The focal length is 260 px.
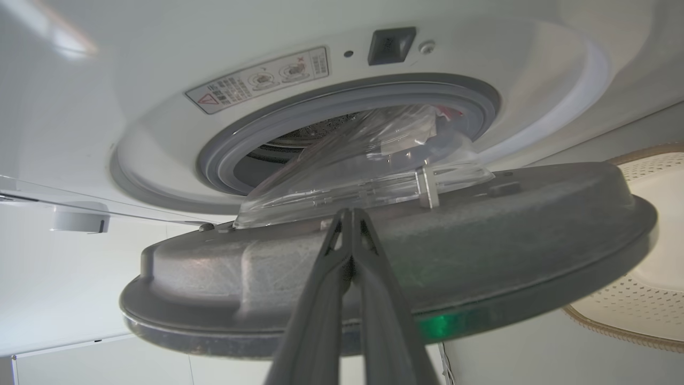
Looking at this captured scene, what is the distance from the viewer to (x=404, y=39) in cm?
13.1

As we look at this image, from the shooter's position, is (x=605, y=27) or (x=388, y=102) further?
(x=388, y=102)

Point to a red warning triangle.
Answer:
[209,99]

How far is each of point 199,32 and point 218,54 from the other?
13 millimetres

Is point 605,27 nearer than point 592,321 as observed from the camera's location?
Yes

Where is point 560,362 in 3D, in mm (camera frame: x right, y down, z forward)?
(445, 306, 507)

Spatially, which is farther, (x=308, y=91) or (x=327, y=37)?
(x=308, y=91)

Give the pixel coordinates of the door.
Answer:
(481, 241)

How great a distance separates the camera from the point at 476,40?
134mm

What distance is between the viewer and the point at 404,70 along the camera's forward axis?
0.16m

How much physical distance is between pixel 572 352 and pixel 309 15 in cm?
69.2

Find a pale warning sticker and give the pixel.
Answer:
[257, 79]

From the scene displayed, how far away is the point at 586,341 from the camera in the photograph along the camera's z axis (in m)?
0.46

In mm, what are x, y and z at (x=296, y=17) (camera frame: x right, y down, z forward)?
(-18, -77, 103)

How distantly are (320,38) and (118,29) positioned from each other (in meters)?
0.08

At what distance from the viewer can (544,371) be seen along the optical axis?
1.781 ft

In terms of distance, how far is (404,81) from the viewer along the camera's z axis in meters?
0.17

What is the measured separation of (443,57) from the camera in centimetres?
14.8

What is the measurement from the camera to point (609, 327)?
15.46 inches

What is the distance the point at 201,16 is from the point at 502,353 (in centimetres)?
86.9
